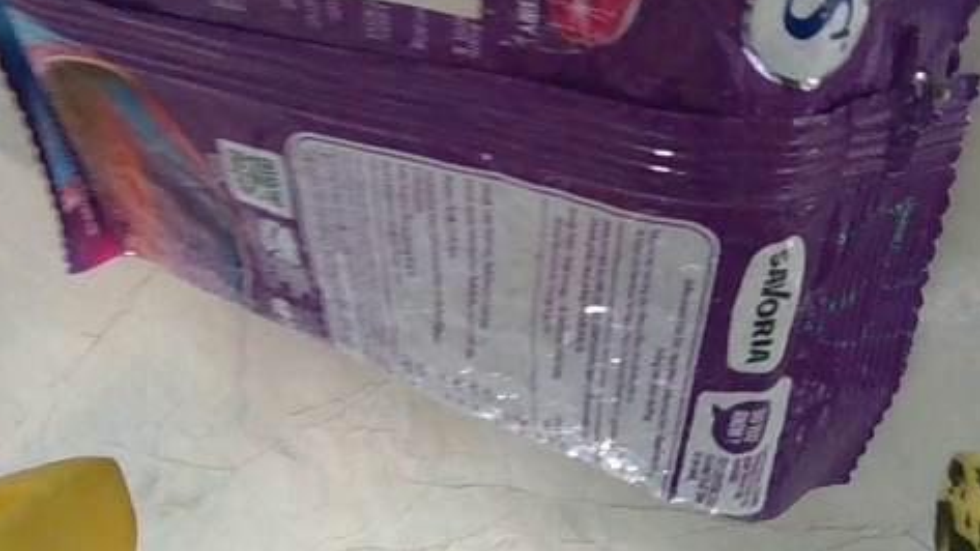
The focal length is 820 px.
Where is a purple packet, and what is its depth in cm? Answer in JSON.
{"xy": [674, 297], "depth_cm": 10.6}
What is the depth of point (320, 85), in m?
0.110
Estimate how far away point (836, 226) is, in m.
0.102
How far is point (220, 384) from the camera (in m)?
0.202
